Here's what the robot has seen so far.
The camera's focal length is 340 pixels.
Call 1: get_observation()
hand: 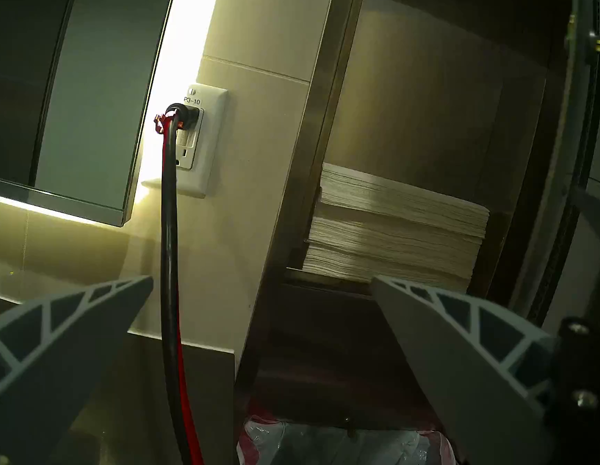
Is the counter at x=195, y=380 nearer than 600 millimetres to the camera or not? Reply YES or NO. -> YES
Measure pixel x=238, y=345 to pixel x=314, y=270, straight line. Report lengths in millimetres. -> 134 millimetres
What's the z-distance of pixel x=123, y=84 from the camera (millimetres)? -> 273 millimetres
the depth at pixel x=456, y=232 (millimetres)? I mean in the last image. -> 436 millimetres
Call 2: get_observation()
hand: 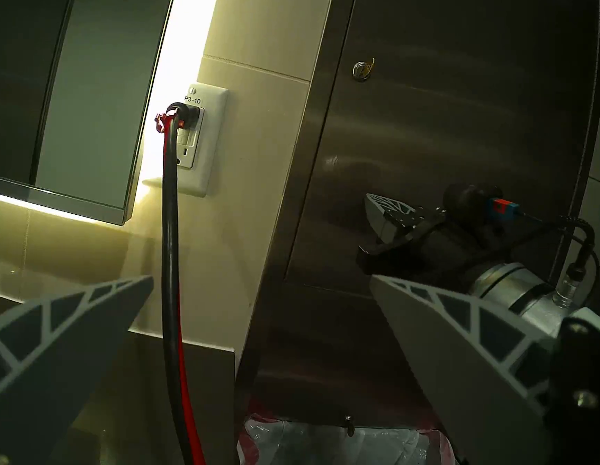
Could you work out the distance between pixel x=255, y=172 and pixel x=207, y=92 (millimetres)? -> 102 millimetres
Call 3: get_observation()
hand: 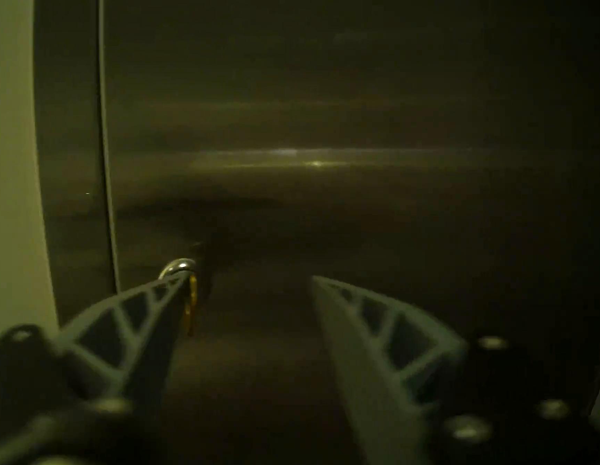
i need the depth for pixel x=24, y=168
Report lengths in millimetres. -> 107 millimetres
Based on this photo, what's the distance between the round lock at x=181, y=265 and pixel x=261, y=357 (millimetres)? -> 57 millimetres
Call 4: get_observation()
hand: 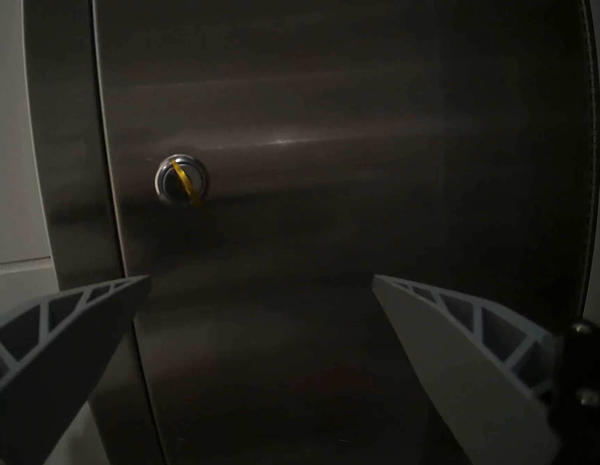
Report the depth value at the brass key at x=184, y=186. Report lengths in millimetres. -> 127 millimetres
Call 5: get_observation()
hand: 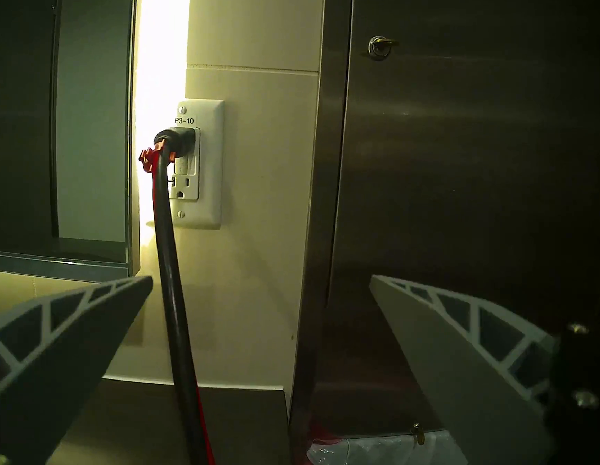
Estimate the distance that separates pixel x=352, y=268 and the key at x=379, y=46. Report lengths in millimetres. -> 214 millimetres
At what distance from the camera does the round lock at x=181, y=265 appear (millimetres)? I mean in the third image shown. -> 131 millimetres
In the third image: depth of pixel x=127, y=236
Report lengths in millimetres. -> 122 millimetres
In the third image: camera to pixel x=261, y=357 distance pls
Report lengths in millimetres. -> 155 millimetres
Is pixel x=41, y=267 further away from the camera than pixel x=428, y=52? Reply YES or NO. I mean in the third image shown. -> NO
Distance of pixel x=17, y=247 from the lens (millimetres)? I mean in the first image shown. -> 340 millimetres
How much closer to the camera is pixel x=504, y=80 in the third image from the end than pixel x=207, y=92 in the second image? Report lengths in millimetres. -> 183 millimetres
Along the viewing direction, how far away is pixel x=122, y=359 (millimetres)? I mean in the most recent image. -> 348 millimetres
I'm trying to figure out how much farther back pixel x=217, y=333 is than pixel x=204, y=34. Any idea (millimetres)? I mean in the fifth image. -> 84 millimetres
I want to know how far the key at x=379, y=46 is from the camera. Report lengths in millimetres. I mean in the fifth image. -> 288 millimetres
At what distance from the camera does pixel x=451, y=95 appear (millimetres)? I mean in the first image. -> 386 millimetres
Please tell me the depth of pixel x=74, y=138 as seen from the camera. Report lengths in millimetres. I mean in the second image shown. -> 280 millimetres
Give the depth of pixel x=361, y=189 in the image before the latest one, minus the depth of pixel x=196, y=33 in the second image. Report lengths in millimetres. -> -154 millimetres
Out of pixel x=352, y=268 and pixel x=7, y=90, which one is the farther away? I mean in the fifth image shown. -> pixel x=352, y=268
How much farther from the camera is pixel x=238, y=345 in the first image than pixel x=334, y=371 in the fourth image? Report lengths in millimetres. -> 234 millimetres
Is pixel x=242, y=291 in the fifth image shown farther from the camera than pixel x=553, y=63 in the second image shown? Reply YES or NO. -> NO
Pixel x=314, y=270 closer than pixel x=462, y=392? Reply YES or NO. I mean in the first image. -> NO
